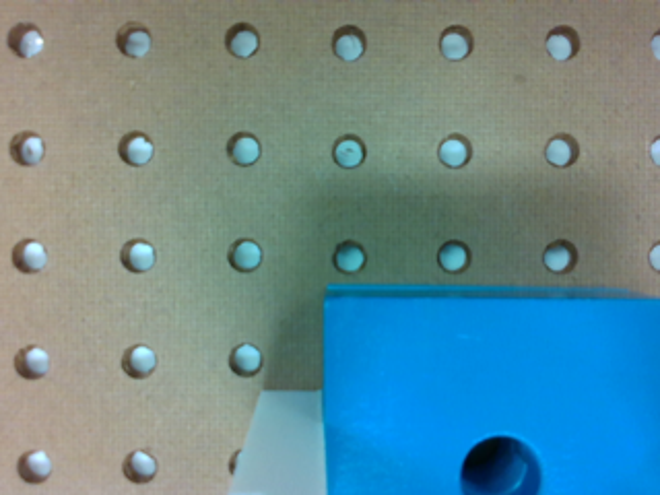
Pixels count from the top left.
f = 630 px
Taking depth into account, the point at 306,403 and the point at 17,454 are 7.1 centimeters apart.
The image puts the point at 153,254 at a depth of 15.2 centimeters.
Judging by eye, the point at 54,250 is 15.0 centimeters from the camera.
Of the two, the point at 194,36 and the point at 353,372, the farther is the point at 194,36.
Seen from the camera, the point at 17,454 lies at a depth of 15.2 centimeters.
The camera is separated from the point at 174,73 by 14.9 centimeters.
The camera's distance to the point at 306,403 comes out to 14.5 centimeters.
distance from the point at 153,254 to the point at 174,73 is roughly 4.3 centimeters
